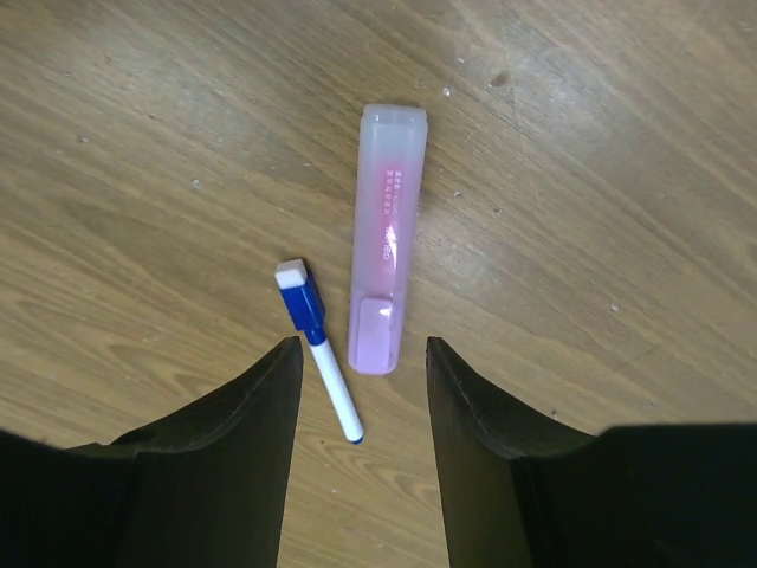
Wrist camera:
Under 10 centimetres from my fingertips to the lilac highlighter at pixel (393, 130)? Yes.
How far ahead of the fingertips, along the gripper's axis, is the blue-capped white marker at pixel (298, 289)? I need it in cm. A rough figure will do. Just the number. 4
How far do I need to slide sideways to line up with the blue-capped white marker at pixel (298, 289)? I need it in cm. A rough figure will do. left 3
